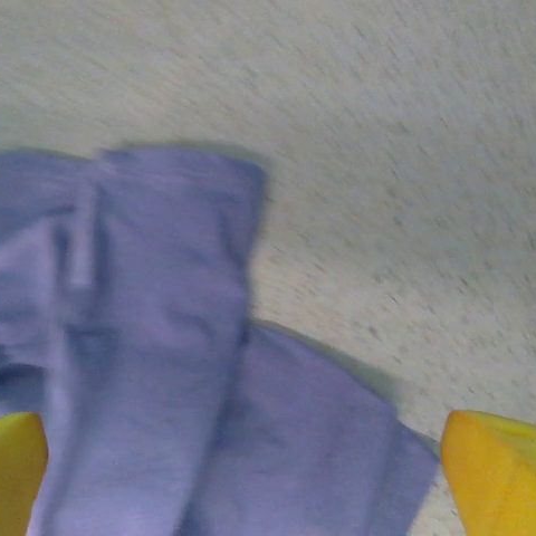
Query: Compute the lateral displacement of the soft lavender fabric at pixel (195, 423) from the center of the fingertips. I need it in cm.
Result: 2.3 centimetres left.
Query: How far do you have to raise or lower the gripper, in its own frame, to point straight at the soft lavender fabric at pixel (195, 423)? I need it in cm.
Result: 10.1 centimetres down.
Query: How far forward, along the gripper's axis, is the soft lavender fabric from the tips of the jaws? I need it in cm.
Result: 10.3 centimetres.
